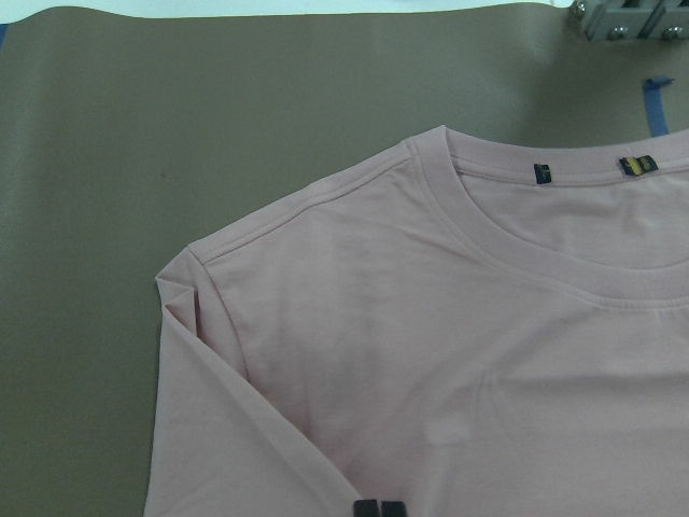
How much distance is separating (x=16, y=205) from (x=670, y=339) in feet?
1.124

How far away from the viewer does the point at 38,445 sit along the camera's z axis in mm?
228

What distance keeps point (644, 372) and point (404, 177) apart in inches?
5.91

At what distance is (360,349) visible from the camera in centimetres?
23.9

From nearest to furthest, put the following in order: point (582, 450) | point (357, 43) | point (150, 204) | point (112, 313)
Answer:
point (582, 450) < point (112, 313) < point (150, 204) < point (357, 43)

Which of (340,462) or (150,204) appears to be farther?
(150,204)

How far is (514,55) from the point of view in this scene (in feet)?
0.988

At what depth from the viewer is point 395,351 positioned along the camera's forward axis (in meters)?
0.238

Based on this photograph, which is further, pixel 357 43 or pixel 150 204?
pixel 357 43

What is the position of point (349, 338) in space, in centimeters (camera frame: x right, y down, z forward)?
(0.2, 3.7, 24.1)

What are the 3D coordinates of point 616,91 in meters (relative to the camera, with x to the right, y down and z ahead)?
(0.158, -0.099, 0.290)

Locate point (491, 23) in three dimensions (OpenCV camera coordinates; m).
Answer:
(0.091, -0.148, 0.311)

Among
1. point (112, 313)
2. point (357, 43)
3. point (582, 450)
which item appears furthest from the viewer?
point (357, 43)

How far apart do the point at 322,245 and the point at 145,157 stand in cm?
11.5

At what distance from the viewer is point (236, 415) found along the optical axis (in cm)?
22.4

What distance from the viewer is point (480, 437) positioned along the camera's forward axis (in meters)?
0.223

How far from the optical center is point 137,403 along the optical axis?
23.3 centimetres

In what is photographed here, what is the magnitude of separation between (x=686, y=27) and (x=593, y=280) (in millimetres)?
169

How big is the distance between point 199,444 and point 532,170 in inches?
8.57

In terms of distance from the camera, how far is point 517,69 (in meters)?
0.298

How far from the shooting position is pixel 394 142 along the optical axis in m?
0.282

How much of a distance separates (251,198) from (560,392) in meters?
0.182

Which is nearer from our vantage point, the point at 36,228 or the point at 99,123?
the point at 36,228
